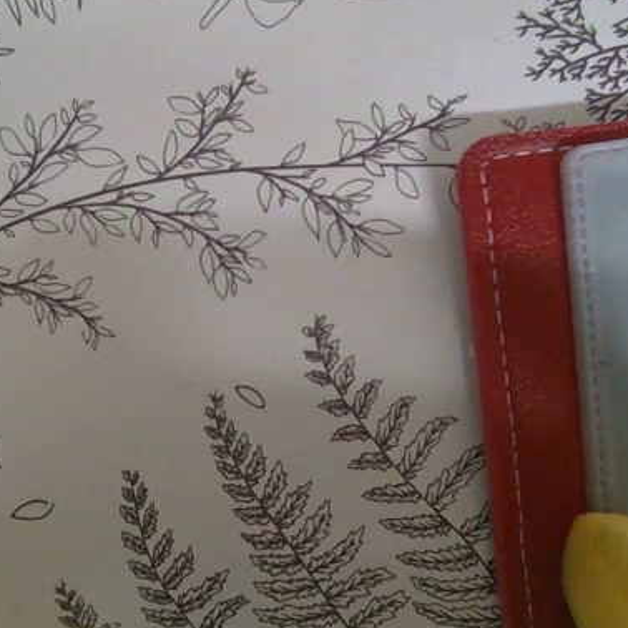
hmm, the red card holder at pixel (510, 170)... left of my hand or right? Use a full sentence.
The lateral correction needed for the red card holder at pixel (510, 170) is to the right.

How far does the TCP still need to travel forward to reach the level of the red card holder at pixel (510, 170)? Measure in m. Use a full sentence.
The approach-axis offset between the TCP and the red card holder at pixel (510, 170) is 0.023 m.

